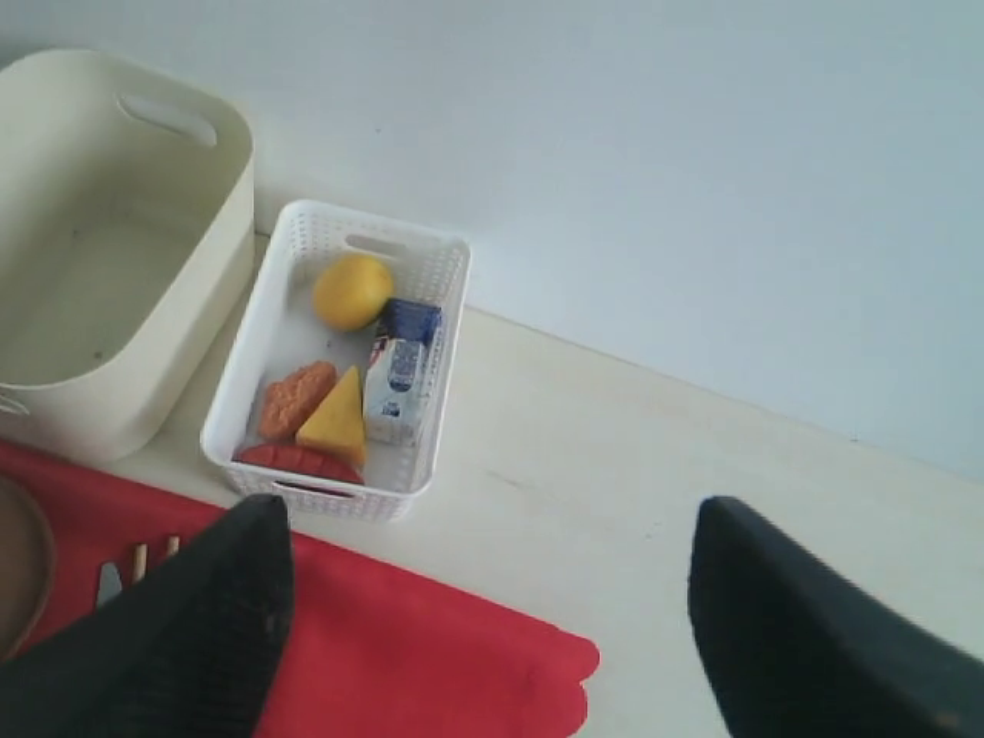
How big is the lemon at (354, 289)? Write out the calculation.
Real size: about 6.4 cm
Opposite edges: (324, 320), (381, 263)
Size in pixels = sqrt((381 - 324)^2 + (320 - 263)^2) = 81 px
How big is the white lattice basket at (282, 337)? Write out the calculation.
Real size: about 22.5 cm
Opposite edges: (303, 510), (374, 215)
Size in pixels = sqrt((374 - 303)^2 + (510 - 215)^2) = 303 px
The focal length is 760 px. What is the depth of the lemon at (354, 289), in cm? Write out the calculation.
Depth = focal length * real size / size in pixels = 760 * 6.4 / 81 = 60.0 cm
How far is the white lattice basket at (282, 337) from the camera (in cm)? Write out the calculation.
Depth = focal length * real size / size in pixels = 760 * 22.5 / 303 = 56.4 cm
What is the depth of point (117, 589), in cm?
49.4
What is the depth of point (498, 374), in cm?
63.2
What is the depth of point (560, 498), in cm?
58.6
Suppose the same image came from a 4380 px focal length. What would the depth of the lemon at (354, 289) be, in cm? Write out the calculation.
Depth = focal length * real size / size in pixels = 4380 * 6.4 / 81 = 346.1 cm
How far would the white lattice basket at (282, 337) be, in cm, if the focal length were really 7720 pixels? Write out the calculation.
Depth = focal length * real size / size in pixels = 7720 * 22.5 / 303 = 573.3 cm
